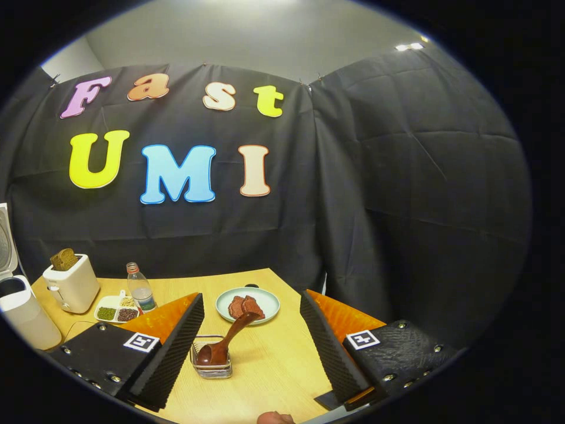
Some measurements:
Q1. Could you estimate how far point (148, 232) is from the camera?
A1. 0.703m.

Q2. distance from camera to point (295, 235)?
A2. 1.043m.

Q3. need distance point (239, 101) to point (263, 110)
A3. 0.157m.

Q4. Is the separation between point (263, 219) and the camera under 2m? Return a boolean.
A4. True

